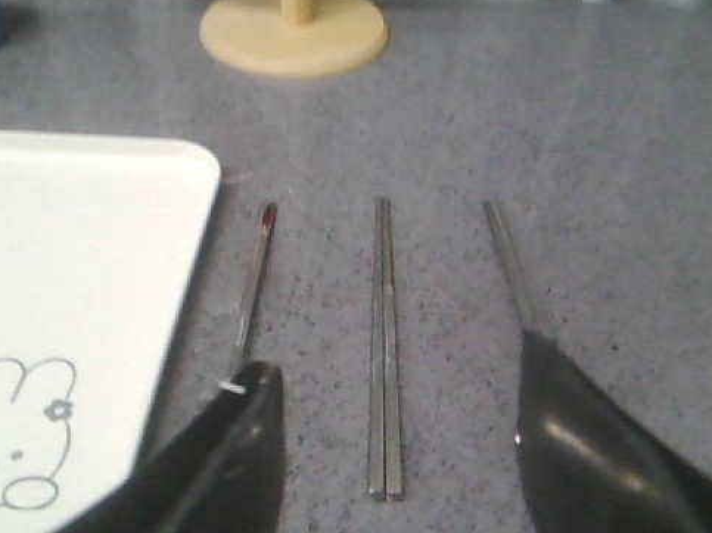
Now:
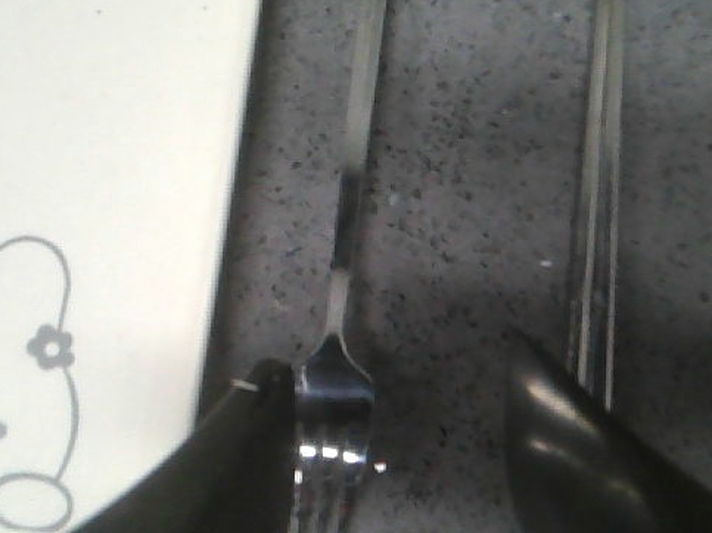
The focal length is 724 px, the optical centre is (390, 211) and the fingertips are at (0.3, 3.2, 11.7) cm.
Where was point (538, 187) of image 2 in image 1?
[352, 318]
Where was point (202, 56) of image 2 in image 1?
[166, 275]
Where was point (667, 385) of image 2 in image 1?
[433, 402]
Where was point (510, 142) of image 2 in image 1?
[335, 300]
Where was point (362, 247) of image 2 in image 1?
[251, 351]
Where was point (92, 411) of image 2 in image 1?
[79, 439]
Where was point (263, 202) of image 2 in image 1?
[194, 335]
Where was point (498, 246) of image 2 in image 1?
[330, 345]
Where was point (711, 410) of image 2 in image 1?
[461, 412]
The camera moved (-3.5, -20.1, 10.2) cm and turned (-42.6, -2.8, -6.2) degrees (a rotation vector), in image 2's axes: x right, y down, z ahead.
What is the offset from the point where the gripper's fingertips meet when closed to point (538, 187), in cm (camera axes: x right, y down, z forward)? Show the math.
Same point in image 1: (352, 318)
Lens distortion: small
With the camera's turn undone = (352, 318) rotated by (42.6, 2.8, 6.2) degrees = (406, -283)
Disparity in y = -283 − 187 = -470 px
Pixels from centre = -283 − 211 = -494 px
Depth = (focal length × move down − pixels from centre × move ahead) / disparity = (724 × (-20.1) − (-494) × 10.2) / (-470) = (-14552.4 − (-5038.8)) / (-470) = -9513.6 / (-470) = 20.2 cm
Right of the camera = (x − centre x) × depth / focal length = (538 − 390) × 20.2 / 724 = 4.1 cm
Down from the camera = (y − centre y) × depth / focal length = (187 − 211) × 20.2 / 724 = -0.7 cm
From the fingertips = (right, down, depth) − fingertips = (4.1, -0.7, 20.2) − (0.3, 3.2, 11.7) = (3.8, -3.9, 8.5) cm
If I closed now, would that point be between the fingertips? no
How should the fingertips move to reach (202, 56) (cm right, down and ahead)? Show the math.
Same point in image 1: (166, 275)
Lens distortion: small
With the camera's turn undone = (166, 275) rotated by (42.6, 2.8, 6.2) degrees = (180, -374)
Disparity in y = -374 − 56 = -430 px
Pixels from centre = -374 − 211 = -585 px
Depth = (focal length × move down − pixels from centre × move ahead) / disparity = (724 × (-20.1) − (-585) × 10.2) / (-430) = (-14552.4 − (-5967)) / (-430) = -8585.4 / (-430) = 20.0 cm
Right of the camera = (x − centre x) × depth / focal length = (202 − 390) × 20.0 / 724 = -5.2 cm
Down from the camera = (y − centre y) × depth / focal length = (56 − 211) × 20.0 / 724 = -4.3 cm
From the fingertips = (right, down, depth) − fingertips = (-5.2, -4.3, 20.0) − (0.3, 3.2, 11.7) = (-5.5, -7.5, 8.3) cm
If I closed now, would that point be between the fingertips? no
